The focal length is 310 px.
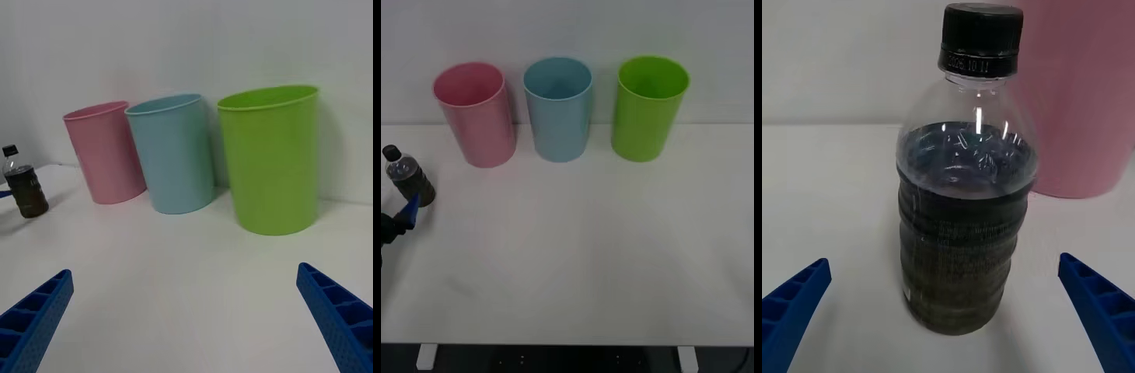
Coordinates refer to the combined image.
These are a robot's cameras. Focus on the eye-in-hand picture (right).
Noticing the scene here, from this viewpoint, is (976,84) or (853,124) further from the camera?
(853,124)

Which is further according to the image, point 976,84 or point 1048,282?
point 1048,282

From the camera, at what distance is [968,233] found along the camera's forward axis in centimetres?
13.6

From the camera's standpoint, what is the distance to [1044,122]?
0.278 meters

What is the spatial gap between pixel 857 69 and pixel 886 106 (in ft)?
0.195

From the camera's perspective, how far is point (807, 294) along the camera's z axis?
12.5 centimetres

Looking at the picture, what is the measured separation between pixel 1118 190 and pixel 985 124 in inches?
10.55

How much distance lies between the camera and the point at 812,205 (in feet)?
0.944

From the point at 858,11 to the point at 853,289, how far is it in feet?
0.986

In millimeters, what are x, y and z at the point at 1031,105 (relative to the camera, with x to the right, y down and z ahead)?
(76, -75, 278)

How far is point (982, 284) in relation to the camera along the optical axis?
164mm

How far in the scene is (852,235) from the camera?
0.260 m

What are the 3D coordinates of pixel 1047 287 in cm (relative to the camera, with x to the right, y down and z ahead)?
(7.3, 7.4, 22.7)

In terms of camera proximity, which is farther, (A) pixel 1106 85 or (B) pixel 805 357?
(A) pixel 1106 85

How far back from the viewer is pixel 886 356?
7.13 inches

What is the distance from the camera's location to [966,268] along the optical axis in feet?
0.497

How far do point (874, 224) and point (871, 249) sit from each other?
0.029 meters
